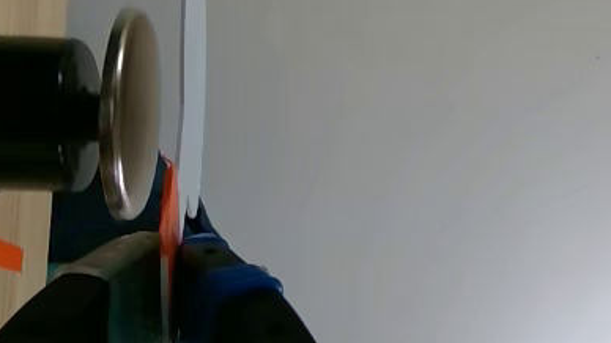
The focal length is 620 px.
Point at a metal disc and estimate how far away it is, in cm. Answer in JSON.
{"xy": [129, 110], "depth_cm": 13.7}
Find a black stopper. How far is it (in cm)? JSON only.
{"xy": [25, 110], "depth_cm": 12.7}
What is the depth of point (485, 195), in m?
1.060
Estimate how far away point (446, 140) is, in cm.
100.6
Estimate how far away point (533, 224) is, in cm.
108.7
